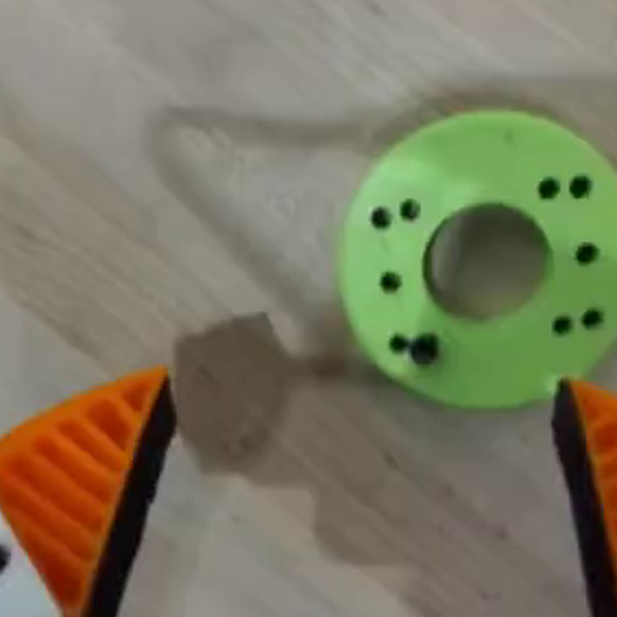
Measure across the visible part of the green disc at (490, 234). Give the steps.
True span ≈ 8.7 cm
Edge pixels: (490, 112), (490, 406)
Apparent span = 406 - 112 = 294 px
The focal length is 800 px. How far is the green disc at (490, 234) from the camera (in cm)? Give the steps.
Distance = focal length · true span / apparent span = 800 · 8.7 / 294 = 23.7 cm
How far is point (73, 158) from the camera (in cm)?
26.3
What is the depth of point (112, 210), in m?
0.266
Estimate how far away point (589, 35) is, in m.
0.237
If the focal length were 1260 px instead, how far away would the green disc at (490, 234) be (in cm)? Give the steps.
Distance = focal length · true span / apparent span = 1260 · 8.7 / 294 = 37.3 cm
